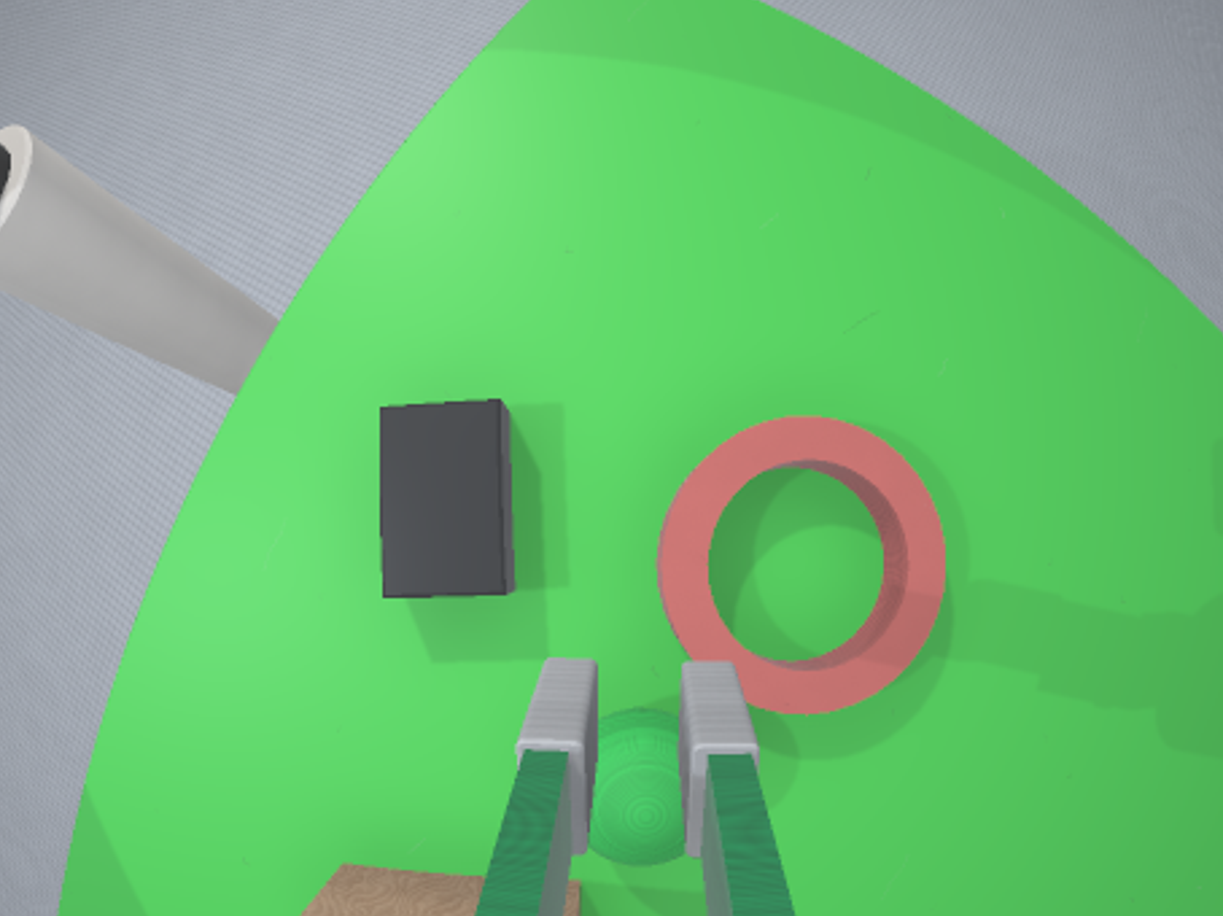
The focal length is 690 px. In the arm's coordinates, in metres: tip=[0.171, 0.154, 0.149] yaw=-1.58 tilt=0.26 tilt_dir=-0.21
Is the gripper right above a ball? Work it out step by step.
Ball: pixel (637, 788)
Going straight down, the gripper lands at: (621, 632)
Offset right in the picture ~ 0.004 m
Offset up in the picture ~ -0.043 m
Picture right, in the arm's axes = (cos(yaw), sin(yaw)) = (cos(-1.58), sin(-1.58)) = (-0.009, -1.000)
Picture up, in the arm's axes = (-sin(yaw), cos(yaw)) = (1.000, -0.009)
Move = offset right * picture right + offset up * picture up = 0.004 * (-0.009, -1.000) + (-0.043) * (1.000, -0.009) = (-0.043, -0.004) m
Target = tip + move = (0.171, 0.154) + (-0.043, -0.004) = (0.128, 0.150) m
Distance to move = sqrt((-0.043)**2 + (-0.004)**2) = 0.043 m
Lined up (within 0.02 m)? 0.043 >= 0.02, so no
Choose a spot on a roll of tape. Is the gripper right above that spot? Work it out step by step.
Roll of tape: pixel (901, 545)
Going straight down, the gripper lands at: (621, 632)
Offset right in the picture ~ 0.104 m
Offset up in the picture ~ 0.035 m
Picture right, in the arm's axes = (cos(yaw), sin(yaw)) = (cos(-1.58), sin(-1.58)) = (-0.009, -1.000)
Picture up, in the arm's axes = (-sin(yaw), cos(yaw)) = (1.000, -0.009)
Move = offset right * picture right + offset up * picture up = 0.104 * (-0.009, -1.000) + 0.035 * (1.000, -0.009) = (0.034, -0.104) m
Target = tip + move = (0.171, 0.154) + (0.034, -0.104) = (0.205, 0.050) m
Distance to move = sqrt(0.034**2 + (-0.104)**2) = 0.109 m
Lined up (within 0.02 m)? 0.109 >= 0.02, so no
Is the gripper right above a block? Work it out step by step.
Block: pixel (445, 499)
Going straight down, the gripper lands at: (621, 632)
Offset right in the picture ~ -0.062 m
Offset up in the picture ~ 0.046 m
Picture right, in the arm's axes = (cos(yaw), sin(yaw)) = (cos(-1.58), sin(-1.58)) = (-0.009, -1.000)
Picture up, in the arm's axes = (-sin(yaw), cos(yaw)) = (1.000, -0.009)
Move = offset right * picture right + offset up * picture up = -0.062 * (-0.009, -1.000) + 0.046 * (1.000, -0.009) = (0.047, 0.062) m
Target = tip + move = (0.171, 0.154) + (0.047, 0.062) = (0.218, 0.216) m
Distance to move = sqrt(0.047**2 + 0.062**2) = 0.078 m
Lined up (within 0.02 m)? 0.078 >= 0.02, so no
